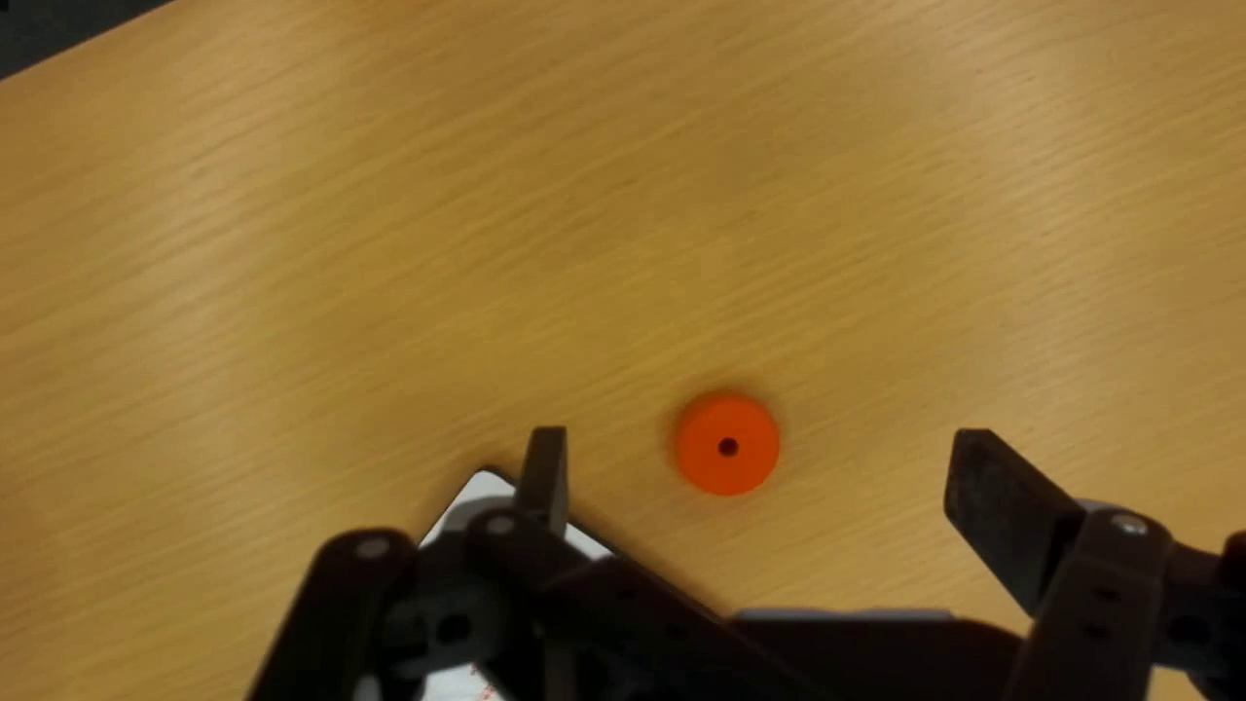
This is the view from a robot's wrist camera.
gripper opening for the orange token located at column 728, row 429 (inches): 1.5
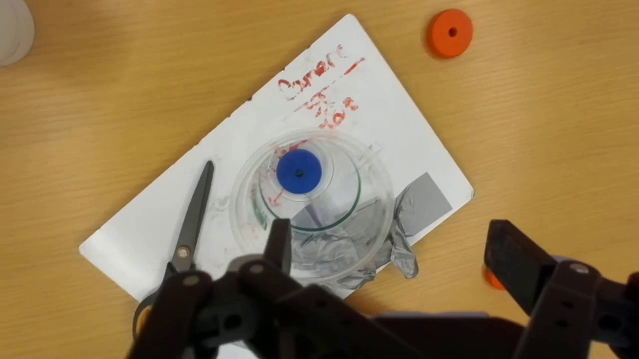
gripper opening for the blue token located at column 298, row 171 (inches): 1.5
